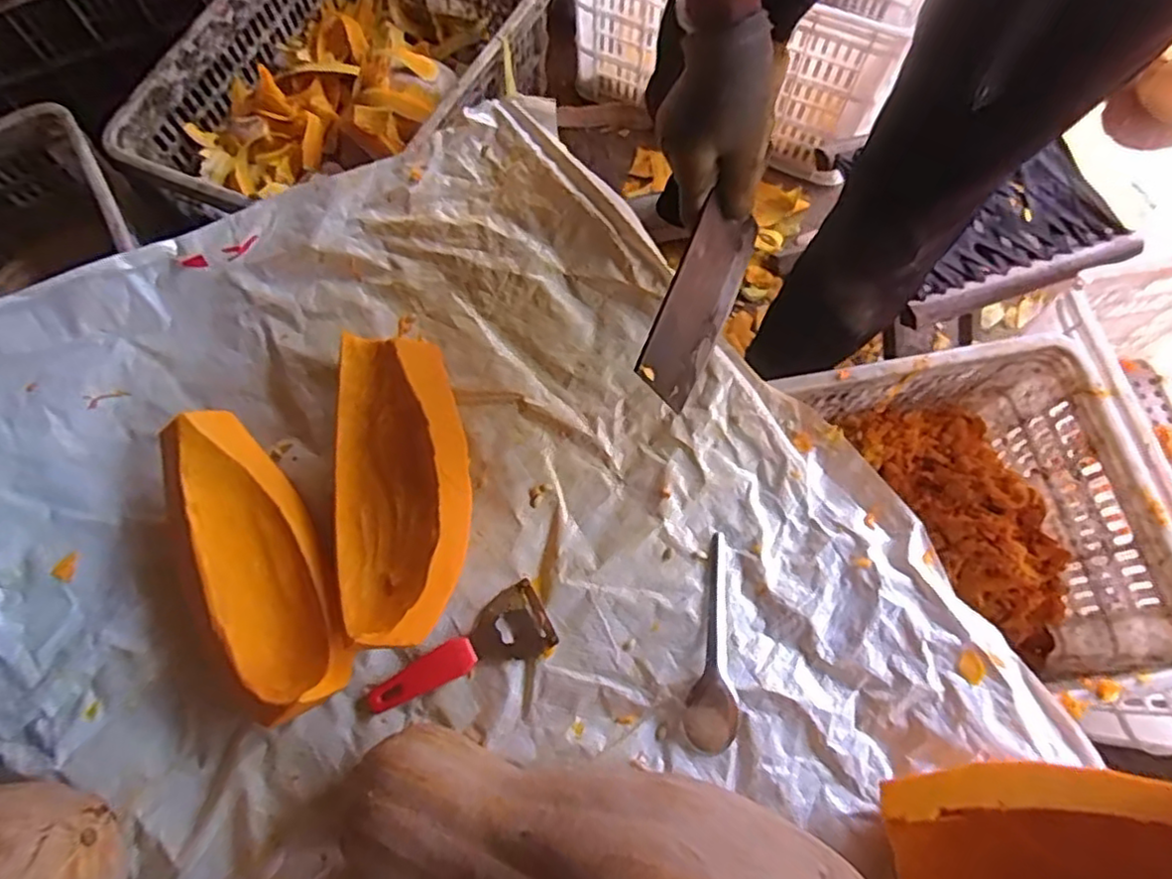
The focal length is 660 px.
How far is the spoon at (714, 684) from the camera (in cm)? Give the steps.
Edge pixels: (714, 533), (712, 756)
True span across the line of sight: about 17.7 cm
Span in pixels = sqrt((714 - 712)^2 + (756 - 533)^2) = 223 px
Depth = focal length * true span / span in pixels = 660 * 17.7 / 223 = 52.4 cm
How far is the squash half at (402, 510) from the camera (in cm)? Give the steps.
Edge pixels: (402, 336), (402, 648)
True span across the line of sight: about 25.3 cm
Span in pixels = 648 - 336 = 312 px
Depth = focal length * true span / span in pixels = 660 * 25.3 / 312 = 53.5 cm
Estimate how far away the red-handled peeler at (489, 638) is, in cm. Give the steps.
Edge pixels: (370, 714), (536, 591)
True span across the line of sight: about 16.2 cm
Span in pixels = sqrt((536 - 370)^2 + (714 - 591)^2) = 207 px
Depth = focal length * true span / span in pixels = 660 * 16.2 / 207 = 51.7 cm
